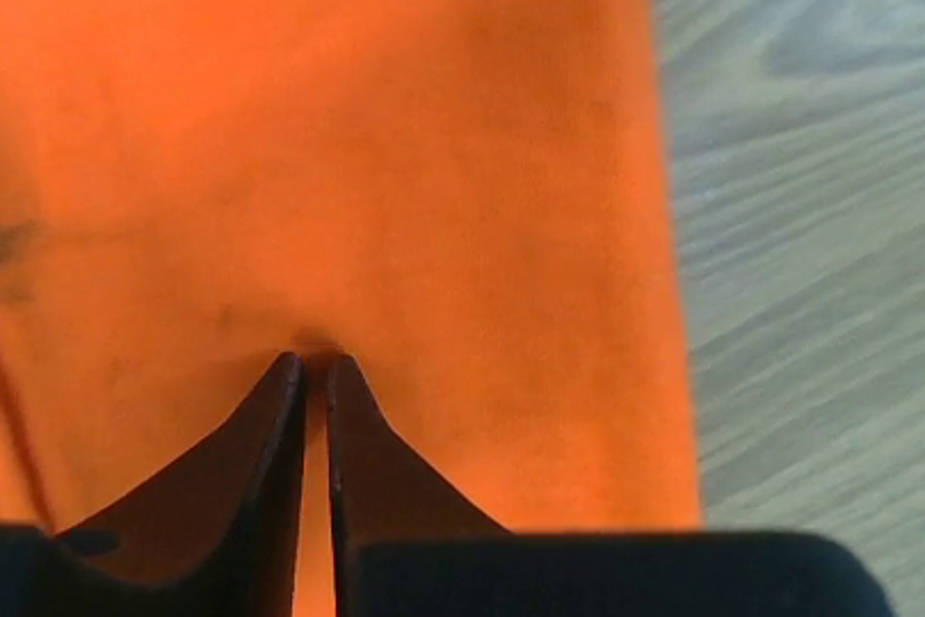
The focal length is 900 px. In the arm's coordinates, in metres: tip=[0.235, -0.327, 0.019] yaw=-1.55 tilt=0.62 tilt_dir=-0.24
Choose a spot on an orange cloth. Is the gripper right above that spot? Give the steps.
Orange cloth: pixel (220, 30)
Spot straight below the gripper: (308, 366)
Error right in the picture ≈ -0.012 m
Error up in the picture ≈ 0.056 m
Picture right, in the arm's axes = (cos(yaw), sin(yaw)) = (cos(-1.55), sin(-1.55)) = (0.021, -1.000)
Picture up, in the arm's axes = (-sin(yaw), cos(yaw)) = (1.000, 0.021)
Move = error right × picture right + error up × picture up = -0.012 × (0.021, -1.000) + 0.056 × (1.000, 0.021) = (0.056, 0.013) m
Target = tip + move = (0.235, -0.327) + (0.056, 0.013) = (0.291, -0.314) m
Distance to move = √(0.056² + 0.013²) = 0.057 m
Lined up (within 0.02 m)? 0.057 ≥ 0.02, so no
